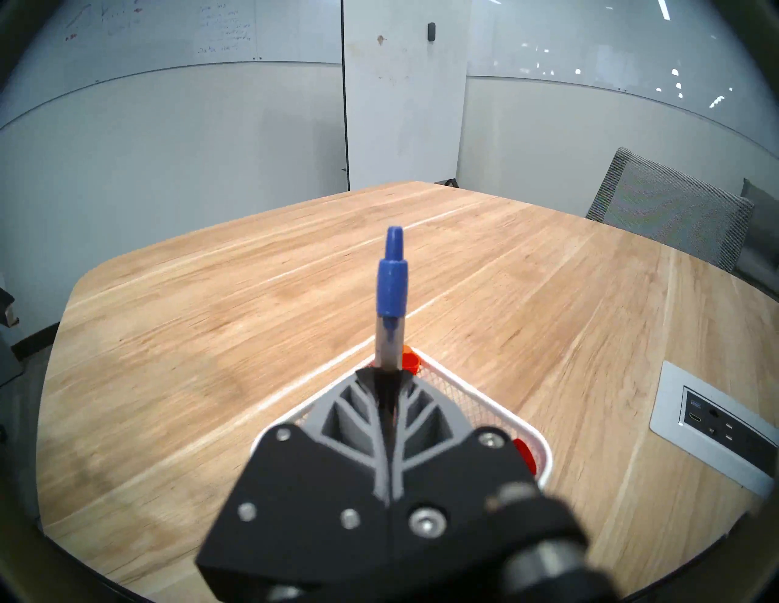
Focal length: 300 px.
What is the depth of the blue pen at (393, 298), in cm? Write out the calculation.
True span ≈ 1.0 cm
Edges: (376, 298), (406, 299)
Span in the image = √((406 − 376)² + (299 − 298)²) = 30 px
Distance from the camera = focal length × true span / span in the image = 300 × 1.0 / 30 = 10.0 cm
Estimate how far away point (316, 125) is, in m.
1.890
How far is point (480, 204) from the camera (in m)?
0.757
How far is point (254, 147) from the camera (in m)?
1.688
